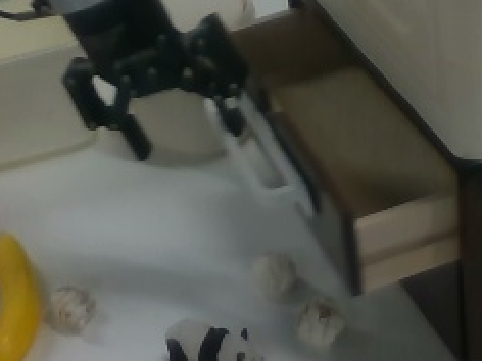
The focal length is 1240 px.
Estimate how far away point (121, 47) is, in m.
0.959
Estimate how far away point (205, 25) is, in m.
0.977
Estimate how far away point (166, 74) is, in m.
0.989
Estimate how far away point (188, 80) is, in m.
0.991
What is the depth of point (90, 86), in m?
1.032
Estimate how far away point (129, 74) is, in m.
0.999
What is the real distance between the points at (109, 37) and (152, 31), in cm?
3.4
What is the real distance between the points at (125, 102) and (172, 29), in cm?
7.8
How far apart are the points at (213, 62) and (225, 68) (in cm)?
1.1
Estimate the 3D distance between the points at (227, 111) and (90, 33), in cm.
13.3
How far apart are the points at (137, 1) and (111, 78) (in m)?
0.087
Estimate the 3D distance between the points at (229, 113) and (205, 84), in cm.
3.6
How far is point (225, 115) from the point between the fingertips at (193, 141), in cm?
5.4
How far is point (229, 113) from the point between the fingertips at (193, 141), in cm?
5.5
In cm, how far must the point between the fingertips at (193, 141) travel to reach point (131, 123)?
5.5
